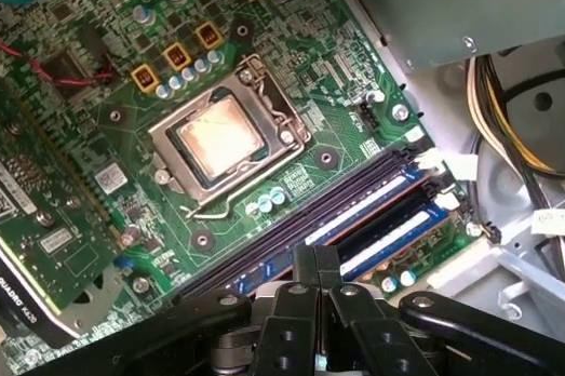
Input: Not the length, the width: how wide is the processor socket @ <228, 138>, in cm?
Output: I'd say 6.7cm.
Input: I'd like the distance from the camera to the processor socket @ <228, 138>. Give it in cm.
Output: The processor socket @ <228, 138> sits about 20.7cm away.
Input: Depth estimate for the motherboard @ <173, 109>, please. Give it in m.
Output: The camera is 0.207m from the motherboard @ <173, 109>.
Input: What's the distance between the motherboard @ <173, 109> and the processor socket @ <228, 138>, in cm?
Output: About 3.0cm apart.
